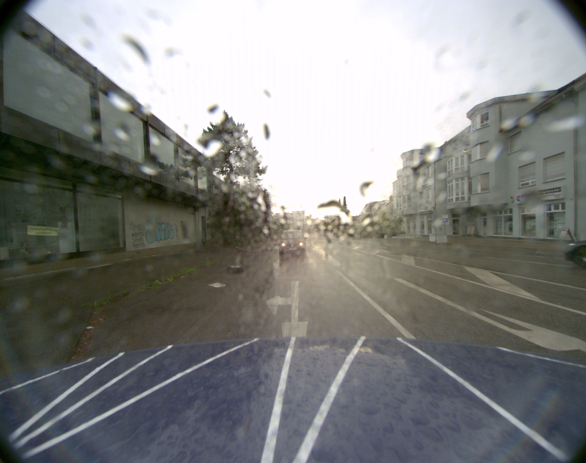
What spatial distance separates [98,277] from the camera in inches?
274

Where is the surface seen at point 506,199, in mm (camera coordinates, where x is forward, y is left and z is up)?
(17570, -18109, 2968)

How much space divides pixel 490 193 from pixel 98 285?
86.5ft

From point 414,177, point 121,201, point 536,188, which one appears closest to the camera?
point 121,201

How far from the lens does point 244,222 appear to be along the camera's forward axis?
915 inches

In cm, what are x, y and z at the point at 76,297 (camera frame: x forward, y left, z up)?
(508, 536, -156)

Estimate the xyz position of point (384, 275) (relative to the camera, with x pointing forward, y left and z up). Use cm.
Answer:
(736, -324, -150)

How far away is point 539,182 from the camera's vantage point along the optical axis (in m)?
14.9

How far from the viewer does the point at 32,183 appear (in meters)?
7.67

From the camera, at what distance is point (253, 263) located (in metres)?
11.0

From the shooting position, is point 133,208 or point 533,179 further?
point 533,179

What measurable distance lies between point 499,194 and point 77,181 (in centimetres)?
2727

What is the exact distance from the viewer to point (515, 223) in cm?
1702

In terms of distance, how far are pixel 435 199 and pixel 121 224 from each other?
93.8 ft

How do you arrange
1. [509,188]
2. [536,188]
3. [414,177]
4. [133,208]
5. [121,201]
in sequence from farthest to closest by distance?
[414,177], [509,188], [536,188], [133,208], [121,201]

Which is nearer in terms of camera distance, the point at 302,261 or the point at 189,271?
the point at 189,271

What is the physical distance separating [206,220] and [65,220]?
1116 centimetres

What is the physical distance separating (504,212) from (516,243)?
7.42m

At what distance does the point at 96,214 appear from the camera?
408 inches

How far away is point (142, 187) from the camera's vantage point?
976 centimetres

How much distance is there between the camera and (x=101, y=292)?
17.8ft

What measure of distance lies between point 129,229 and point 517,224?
27.2 metres

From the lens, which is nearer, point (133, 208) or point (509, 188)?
point (133, 208)
